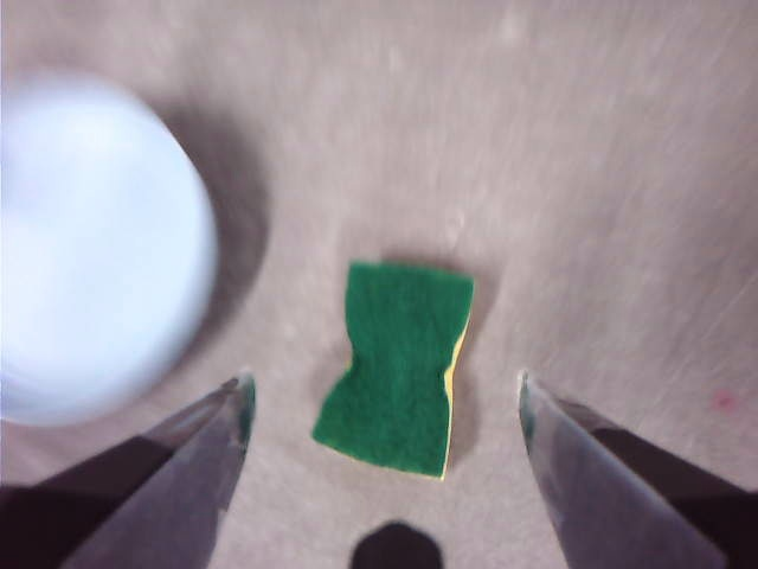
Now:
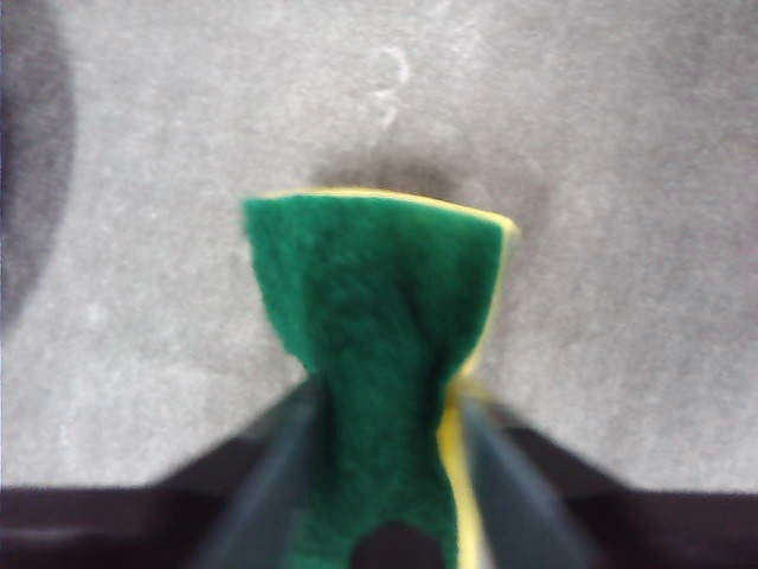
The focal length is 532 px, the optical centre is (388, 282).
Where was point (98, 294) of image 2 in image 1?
[292, 318]
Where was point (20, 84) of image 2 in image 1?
[271, 214]
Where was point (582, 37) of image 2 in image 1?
[552, 209]
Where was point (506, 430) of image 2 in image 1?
on the gripper
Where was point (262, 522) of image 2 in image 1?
on the gripper
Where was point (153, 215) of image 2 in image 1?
[327, 280]
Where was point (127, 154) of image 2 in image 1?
[319, 250]
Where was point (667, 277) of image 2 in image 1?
[596, 330]
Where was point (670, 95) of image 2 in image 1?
[597, 239]
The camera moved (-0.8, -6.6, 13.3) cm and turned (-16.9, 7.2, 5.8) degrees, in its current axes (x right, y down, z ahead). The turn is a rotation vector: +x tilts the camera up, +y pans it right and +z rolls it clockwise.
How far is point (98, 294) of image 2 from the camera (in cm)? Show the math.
Same point in image 1: (292, 318)
Lens distortion: small
Without the rotation = (292, 318) rotated by (16.9, -7.2, -5.8) degrees = (214, 171)
Disparity in y = 171 - 294 = -123 px
Pixels from centre = 171 - 282 = -111 px
Depth = (focal length * move down - pixels from centre * move ahead) / disparity = (532 * (-6.6) - (-111) * 13.3) / (-123) = (-3511.2 - (-1476.3)) / (-123) = -2034.9 / (-123) = 16.5 cm
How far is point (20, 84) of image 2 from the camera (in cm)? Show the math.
Same point in image 1: (271, 214)
Lens distortion: small
Without the rotation = (271, 214) rotated by (16.9, -7.2, -5.8) degrees = (169, 55)
Disparity in x = 169 - 20 = 149 px
Pixels from centre = 169 - 388 = -219 px
Depth = (focal length * move right - pixels from centre * move ahead) / disparity = (532 * (-0.8) - (-219) * 13.3) / 149 = (-425.6 - (-2912.7)) / 149 = 2487.1 / 149 = 16.7 cm
